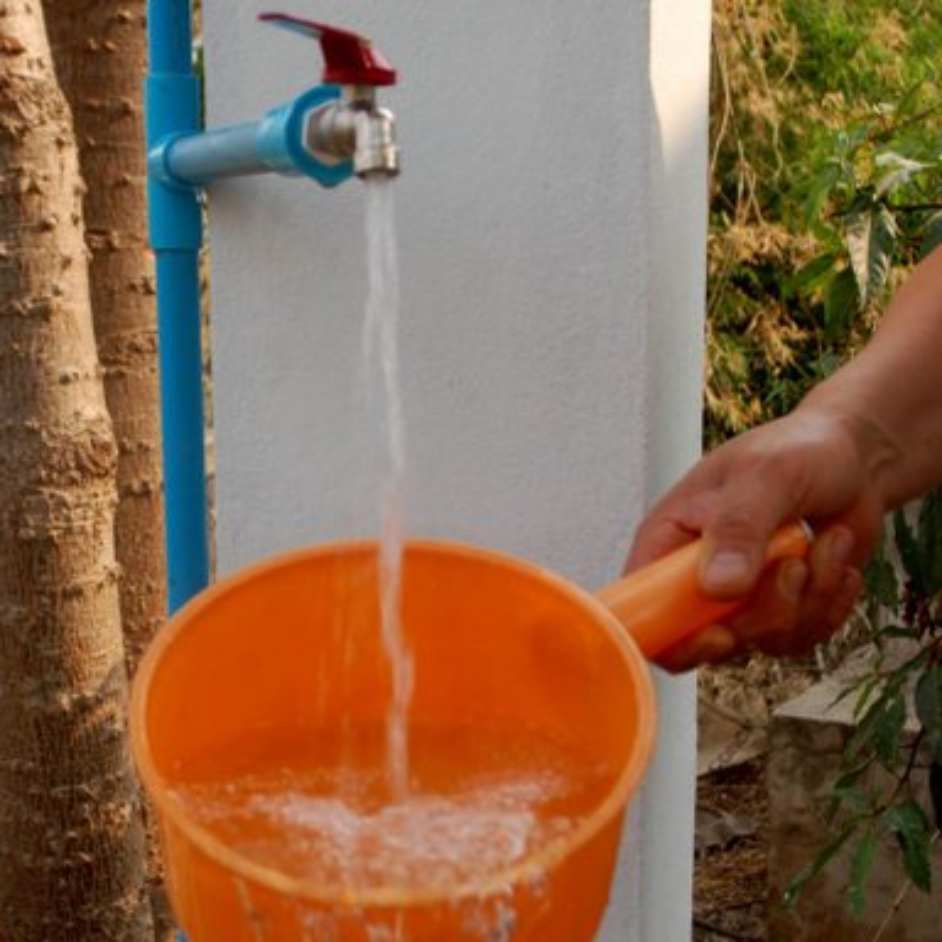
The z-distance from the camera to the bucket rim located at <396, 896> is 31.6 in.
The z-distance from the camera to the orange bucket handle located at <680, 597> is 36.8 in.
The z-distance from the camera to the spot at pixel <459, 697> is 38.9 in.
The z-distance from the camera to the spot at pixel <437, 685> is 38.8 in.
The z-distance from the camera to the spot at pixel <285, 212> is 45.0 in.
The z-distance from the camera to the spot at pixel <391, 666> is 38.3 in.
